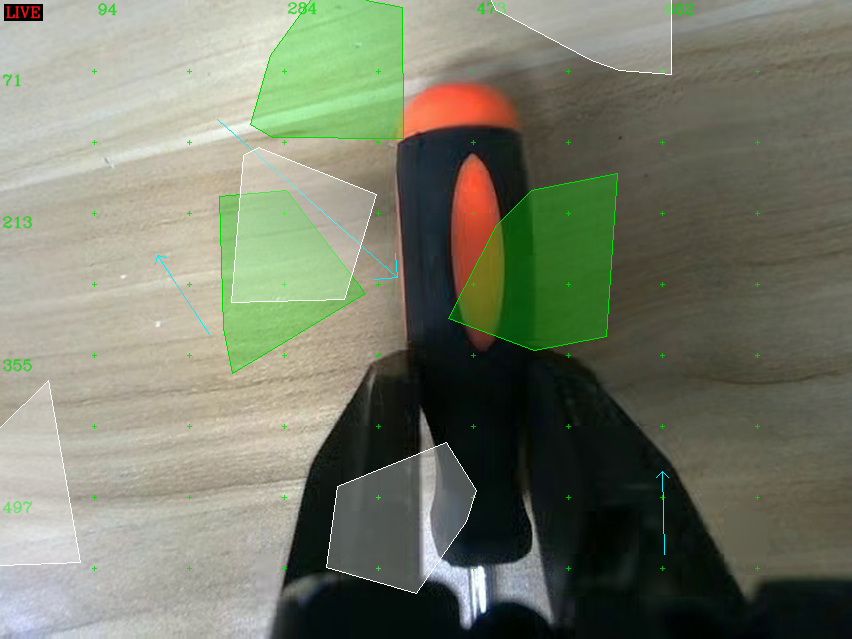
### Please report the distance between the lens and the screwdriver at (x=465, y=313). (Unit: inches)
Roughly 4 inches.

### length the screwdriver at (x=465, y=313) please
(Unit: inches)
Roughly 3 inches.

